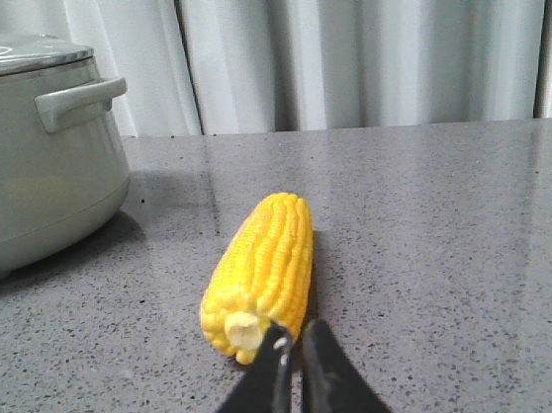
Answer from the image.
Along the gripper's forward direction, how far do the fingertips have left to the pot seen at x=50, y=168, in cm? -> 23 cm
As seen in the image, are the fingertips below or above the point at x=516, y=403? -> above
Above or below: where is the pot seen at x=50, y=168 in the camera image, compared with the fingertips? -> above
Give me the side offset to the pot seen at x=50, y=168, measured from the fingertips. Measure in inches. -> 6 in to the left
